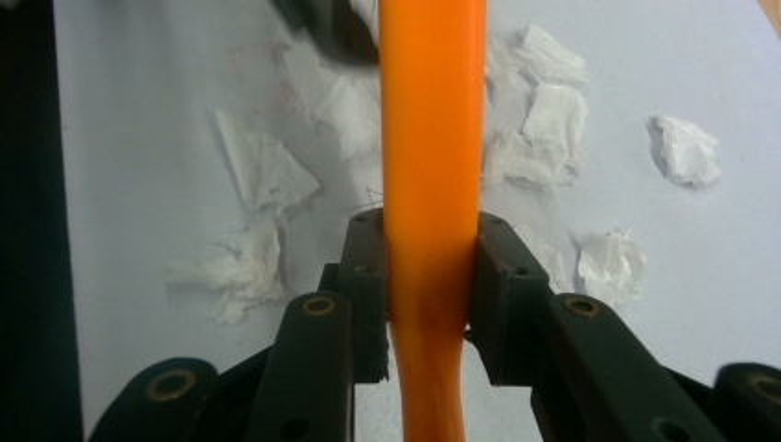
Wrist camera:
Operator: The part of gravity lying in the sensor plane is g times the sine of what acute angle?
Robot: around 20 degrees
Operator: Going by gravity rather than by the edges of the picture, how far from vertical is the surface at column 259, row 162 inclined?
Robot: around 89 degrees
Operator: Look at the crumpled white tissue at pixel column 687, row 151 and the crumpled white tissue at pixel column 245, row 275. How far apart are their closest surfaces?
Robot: around 0.241 m
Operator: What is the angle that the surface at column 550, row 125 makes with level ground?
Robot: around 1 degree
